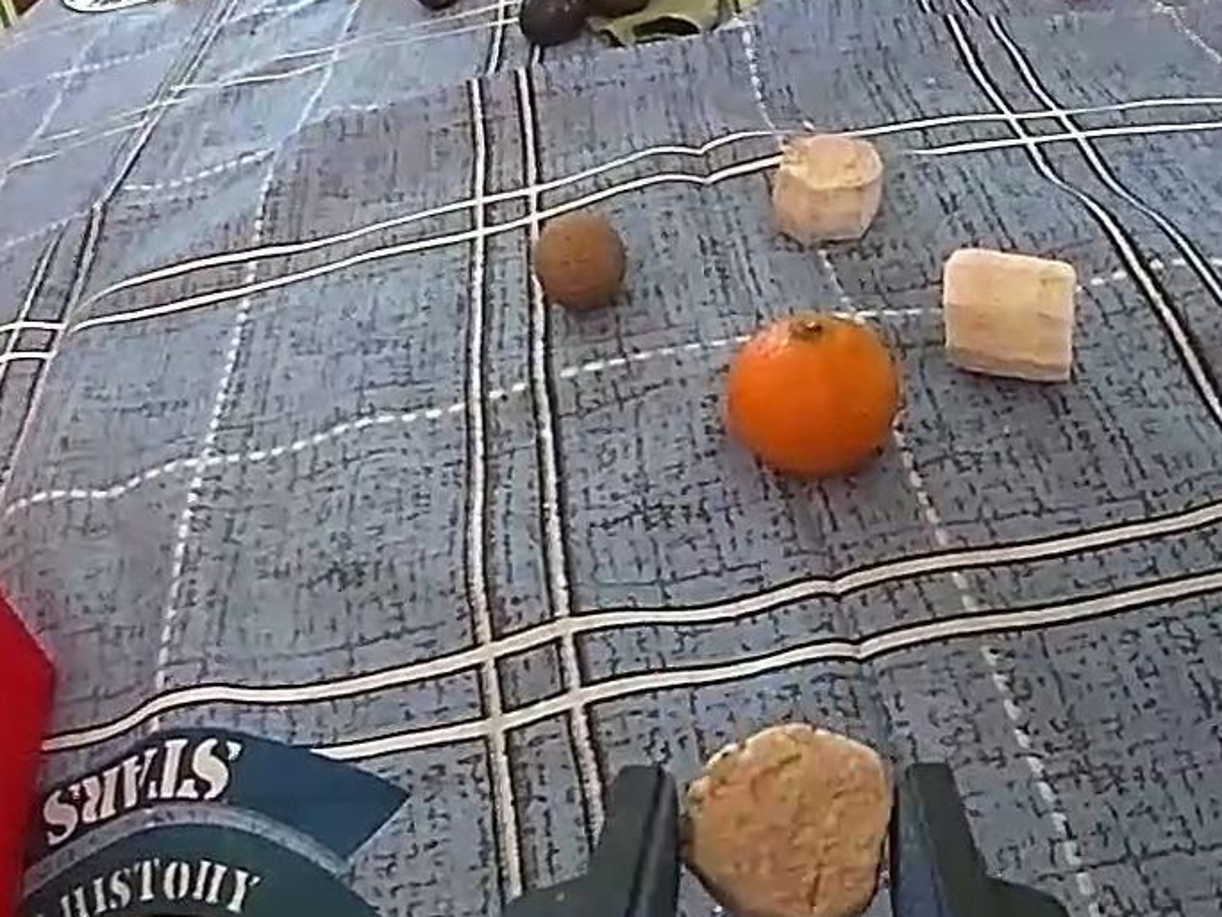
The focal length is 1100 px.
pale cube in frame - yes
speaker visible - no
pixel of the small brown round fruit - (579, 263)
pixel of the round tan slice - (788, 828)
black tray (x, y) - not visible
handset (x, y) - not found
